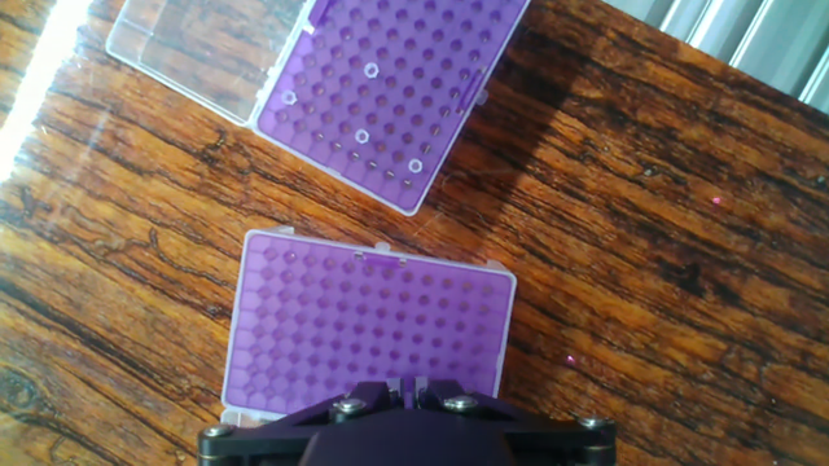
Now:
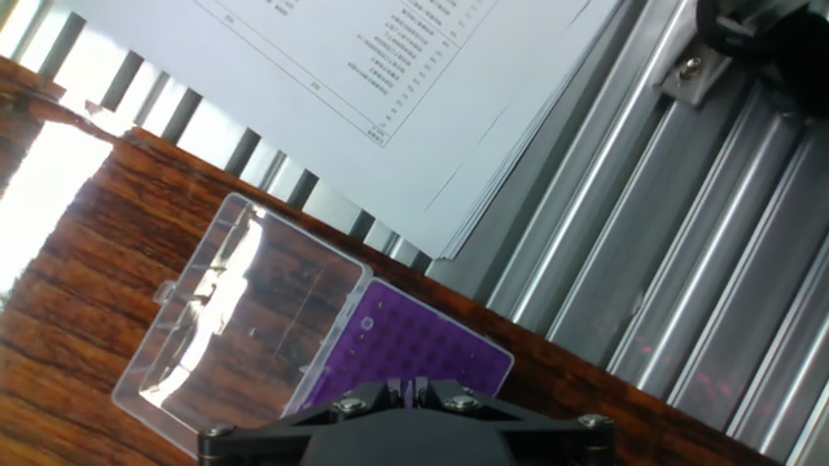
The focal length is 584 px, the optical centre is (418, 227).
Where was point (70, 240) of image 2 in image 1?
out of view
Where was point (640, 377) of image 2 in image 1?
[694, 35]
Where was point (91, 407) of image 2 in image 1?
[88, 80]
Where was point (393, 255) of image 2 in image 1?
out of view
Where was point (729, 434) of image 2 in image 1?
[797, 98]
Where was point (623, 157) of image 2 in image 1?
out of view
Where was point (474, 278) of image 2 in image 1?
out of view
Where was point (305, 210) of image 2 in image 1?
out of view
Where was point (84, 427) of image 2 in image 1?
[82, 102]
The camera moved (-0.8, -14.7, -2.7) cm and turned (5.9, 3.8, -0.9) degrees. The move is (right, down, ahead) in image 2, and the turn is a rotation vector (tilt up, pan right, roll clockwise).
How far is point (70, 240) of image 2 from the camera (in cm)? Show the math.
In image 1: out of view, so can't triangulate
Depth ≈ 32.9 cm
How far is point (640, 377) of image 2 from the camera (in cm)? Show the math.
In image 1: (694, 35)
Lens distortion: small
Corrected for the turn = (694, 35) rotated by (-5.9, -3.8, 0.9) degrees = (644, 108)
Parallax in y = 108 − 377 = -269 px
Pixels from centre = 108 − 227 = -119 px
Depth = (focal length × move down − pixels from centre × move ahead) ÷ parallax = (584 × (-14.7) − (-119) × (-2.7)) ÷ (-269) = (-8584.8 − 321.3) ÷ (-269) = -8906.1 ÷ (-269) = 33.1 cm
